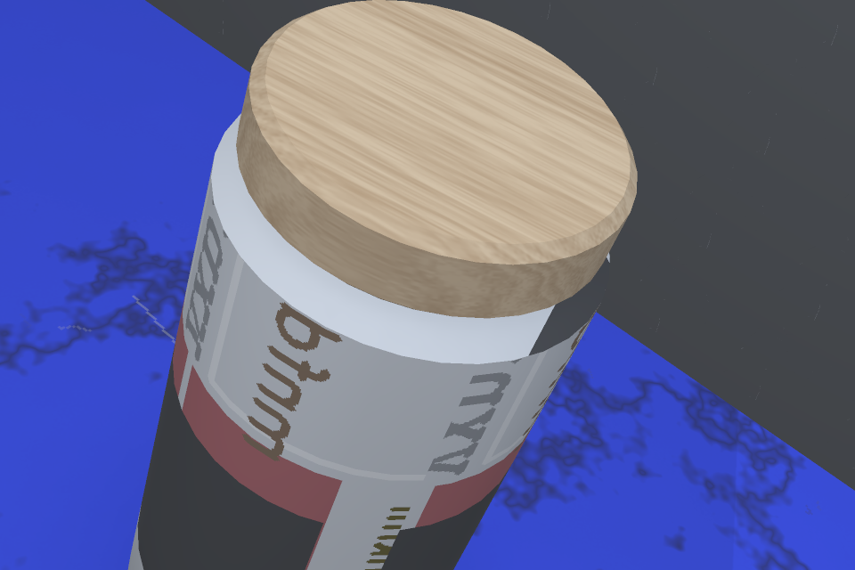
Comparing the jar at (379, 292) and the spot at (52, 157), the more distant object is the spot at (52, 157).
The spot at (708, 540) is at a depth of 33.2 cm.
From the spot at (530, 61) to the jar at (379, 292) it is 5.4 cm.
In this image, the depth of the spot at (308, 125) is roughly 17.1 cm.
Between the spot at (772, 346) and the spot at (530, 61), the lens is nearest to the spot at (530, 61).
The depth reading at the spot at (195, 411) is 20.5 cm.
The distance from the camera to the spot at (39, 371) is 30.8 cm.
